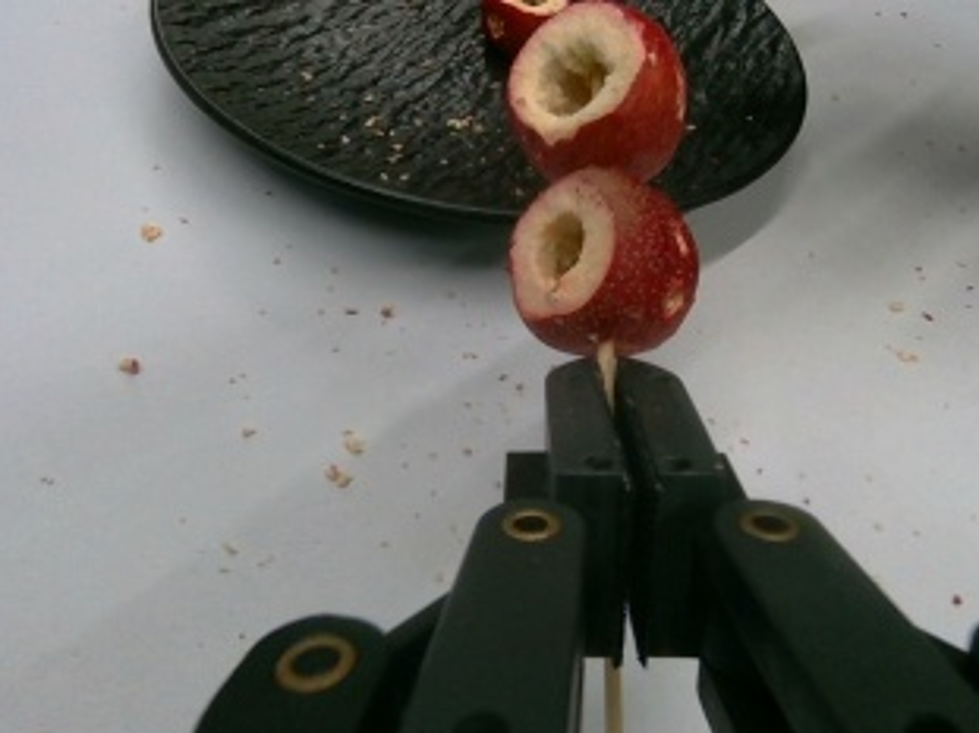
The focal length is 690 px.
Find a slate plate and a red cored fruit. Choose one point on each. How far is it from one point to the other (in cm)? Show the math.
Slate plate: at (350, 86), depth: about 20.3 cm
Red cored fruit: at (602, 259), depth: about 8.7 cm
Gap in the image plane: about 9.6 cm
Depth gap = 20.3 - 8.7 = 11.6 cm
Distance = sqrt(gap in the image plane^2 + depth gap^2) = sqrt(9.6^2 + 11.6^2) = 15.1 cm
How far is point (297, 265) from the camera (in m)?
0.175
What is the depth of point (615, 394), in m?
0.096
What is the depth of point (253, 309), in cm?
16.5
